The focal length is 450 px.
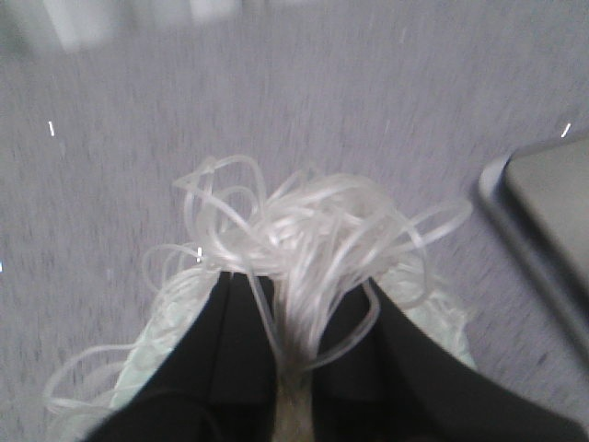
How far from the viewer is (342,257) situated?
108 millimetres

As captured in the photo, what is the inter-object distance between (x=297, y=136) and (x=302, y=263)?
0.265 m

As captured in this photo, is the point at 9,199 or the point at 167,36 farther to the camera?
the point at 167,36

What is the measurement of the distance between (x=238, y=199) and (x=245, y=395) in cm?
25.9

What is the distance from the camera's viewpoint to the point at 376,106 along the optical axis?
38.5 cm

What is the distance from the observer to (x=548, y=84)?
0.396 metres

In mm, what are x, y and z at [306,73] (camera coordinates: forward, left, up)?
(416, -10, 117)

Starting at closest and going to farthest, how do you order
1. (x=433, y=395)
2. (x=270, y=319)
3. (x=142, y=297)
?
(x=433, y=395) < (x=270, y=319) < (x=142, y=297)

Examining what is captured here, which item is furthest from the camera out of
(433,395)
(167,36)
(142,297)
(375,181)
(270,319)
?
(167,36)

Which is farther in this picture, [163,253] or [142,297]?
[163,253]

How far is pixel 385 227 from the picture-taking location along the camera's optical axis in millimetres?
125

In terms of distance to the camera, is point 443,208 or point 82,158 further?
point 82,158

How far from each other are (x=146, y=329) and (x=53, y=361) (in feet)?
0.205

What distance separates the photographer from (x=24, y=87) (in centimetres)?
41.1

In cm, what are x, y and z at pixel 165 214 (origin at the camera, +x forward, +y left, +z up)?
(32.0, 9.2, -1.0)

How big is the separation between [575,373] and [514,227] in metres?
0.083

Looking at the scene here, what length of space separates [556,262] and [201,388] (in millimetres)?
234

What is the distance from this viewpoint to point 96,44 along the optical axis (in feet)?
1.478

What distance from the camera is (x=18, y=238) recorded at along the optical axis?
0.310 m

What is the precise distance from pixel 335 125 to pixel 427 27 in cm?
17.1

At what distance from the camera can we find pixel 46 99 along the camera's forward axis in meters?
0.401

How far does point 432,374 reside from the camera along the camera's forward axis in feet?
0.240

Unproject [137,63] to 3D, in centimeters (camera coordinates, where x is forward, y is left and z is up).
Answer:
(43.0, 14.9, 13.0)
